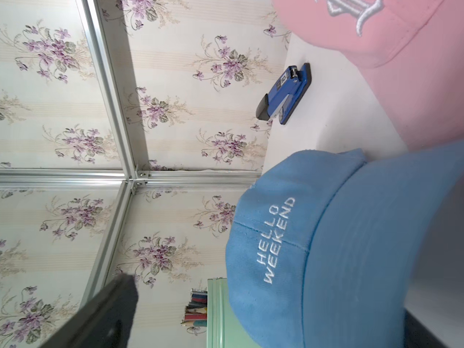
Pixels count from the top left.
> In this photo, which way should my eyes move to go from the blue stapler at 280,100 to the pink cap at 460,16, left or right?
right
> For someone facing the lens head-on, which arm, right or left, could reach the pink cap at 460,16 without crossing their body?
left
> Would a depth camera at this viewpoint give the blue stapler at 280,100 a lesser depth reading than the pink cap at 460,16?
no
